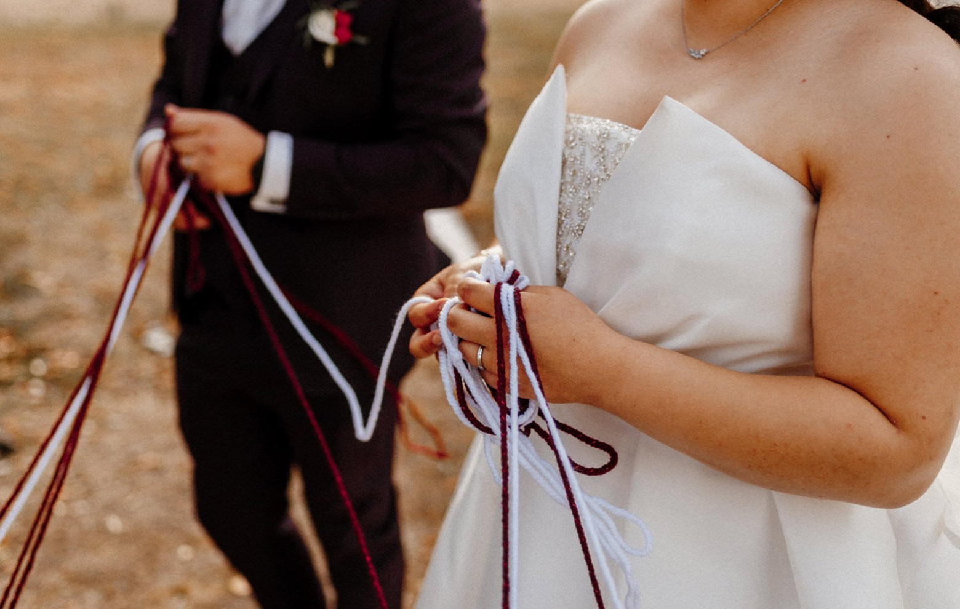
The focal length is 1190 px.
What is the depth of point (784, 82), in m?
1.084
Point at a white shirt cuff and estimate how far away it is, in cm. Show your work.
Position in the image: (274, 175)
Endpoints: (268, 212), (282, 132)
Size in pixels = √((282 − 268)² + (212 − 132)²) = 81 px
Actual size ≈ 10.4 cm
Distance from the camera = focal length × actual size ÷ size in pixels = 1190 × 10.4 ÷ 81 = 152.8 cm
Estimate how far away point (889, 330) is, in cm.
100.1
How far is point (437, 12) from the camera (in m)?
1.473
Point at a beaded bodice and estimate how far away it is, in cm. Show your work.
Position in the image: (586, 176)
Endpoints: (557, 284), (603, 119)
Size in pixels = √((603 − 557)² + (284 − 119)²) = 171 px
Actual size ≈ 17.4 cm
Distance from the camera = focal length × actual size ÷ size in pixels = 1190 × 17.4 ÷ 171 = 121.1 cm
